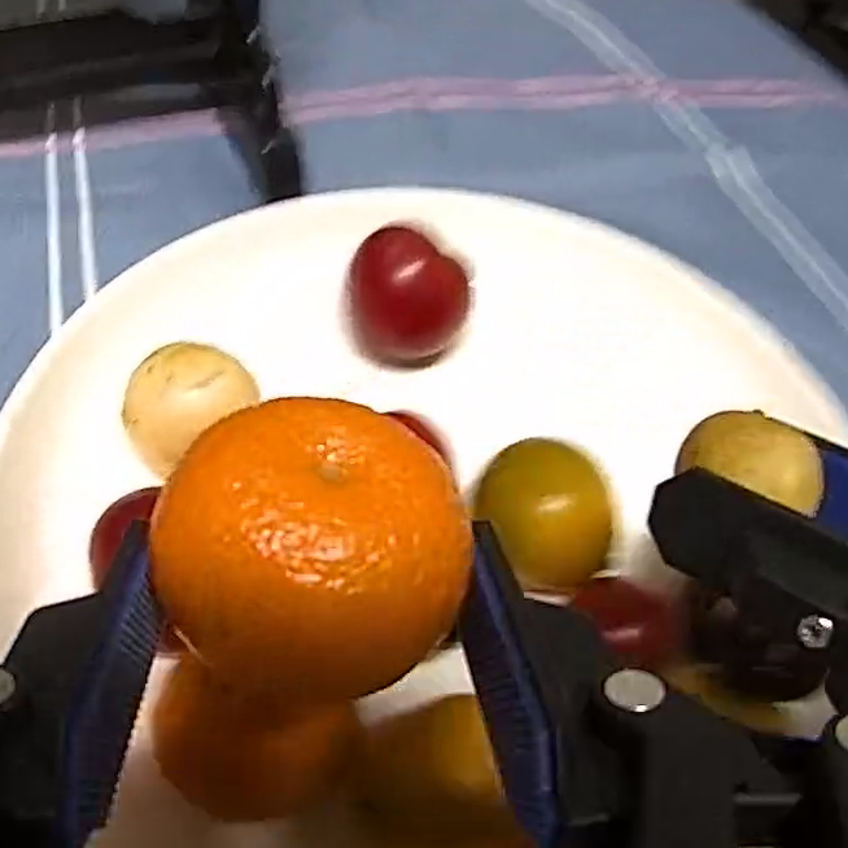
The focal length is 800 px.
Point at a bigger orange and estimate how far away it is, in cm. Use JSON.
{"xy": [309, 543], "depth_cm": 9.6}
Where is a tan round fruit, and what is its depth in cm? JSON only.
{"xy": [748, 450], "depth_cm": 12.0}
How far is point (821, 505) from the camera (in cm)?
12.4
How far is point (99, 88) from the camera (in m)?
0.34
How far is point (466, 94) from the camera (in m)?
0.38
